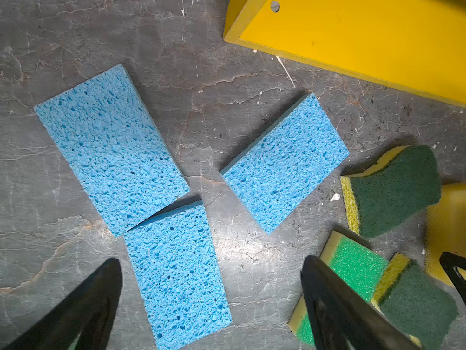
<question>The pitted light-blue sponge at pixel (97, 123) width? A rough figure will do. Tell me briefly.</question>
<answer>Somewhere near 8 centimetres.</answer>
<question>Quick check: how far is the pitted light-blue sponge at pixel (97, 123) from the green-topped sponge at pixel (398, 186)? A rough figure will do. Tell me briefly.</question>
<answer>About 31 centimetres apart.</answer>
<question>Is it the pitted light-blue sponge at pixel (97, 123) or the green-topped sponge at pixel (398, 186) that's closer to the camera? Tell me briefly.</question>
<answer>The pitted light-blue sponge is closer to the camera.</answer>
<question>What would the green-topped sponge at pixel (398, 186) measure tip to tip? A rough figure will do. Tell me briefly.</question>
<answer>That's around 12 centimetres.</answer>
